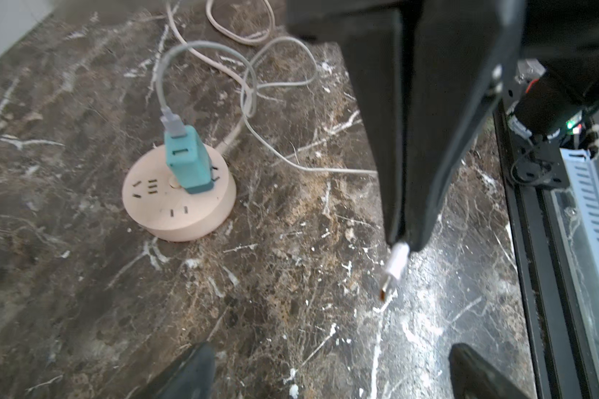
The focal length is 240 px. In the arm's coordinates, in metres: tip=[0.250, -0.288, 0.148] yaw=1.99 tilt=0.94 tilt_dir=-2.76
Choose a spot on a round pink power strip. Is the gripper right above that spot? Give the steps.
Round pink power strip: at (179, 216)
Where the gripper would land: (321, 350)
Offset right in the picture ≈ -0.138 m
Offset up in the picture ≈ 0.108 m
Picture right, in the arm's axes = (cos(yaw), sin(yaw)) = (cos(1.99), sin(1.99)) = (-0.407, 0.913)
Picture up, in the arm's axes = (-sin(yaw), cos(yaw)) = (-0.913, -0.407)
Move = offset right · picture right + offset up · picture up = -0.138 · (-0.407, 0.913) + 0.108 · (-0.913, -0.407) = (-0.042, -0.170) m
New position = tip + move = (0.250, -0.288) + (-0.042, -0.170) = (0.208, -0.458) m
Length of the move = √((-0.042)² + (-0.170)²) = 0.175 m
Lined up (within 0.02 m)? 0.175 ≥ 0.02, so no
